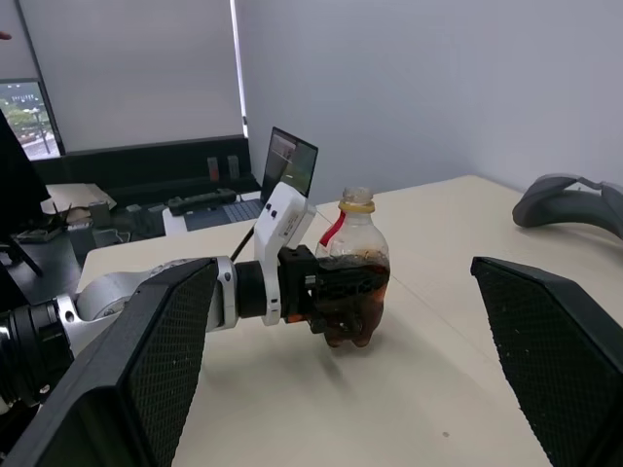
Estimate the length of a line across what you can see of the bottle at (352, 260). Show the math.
Physical size ≈ 14.6 cm
Opposite edges: (352, 188), (352, 341)
Size in the image = 341 - 188 = 153 px
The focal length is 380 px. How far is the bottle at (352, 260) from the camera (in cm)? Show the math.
Depth = focal length · physical size / size in the image = 380 · 14.6 / 153 = 36.3 cm
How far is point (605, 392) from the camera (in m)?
0.060
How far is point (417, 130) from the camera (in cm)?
96.3
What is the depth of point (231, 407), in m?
0.314
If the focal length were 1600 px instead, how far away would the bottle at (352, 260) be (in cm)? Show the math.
Depth = focal length · physical size / size in the image = 1600 · 14.6 / 153 = 152.7 cm
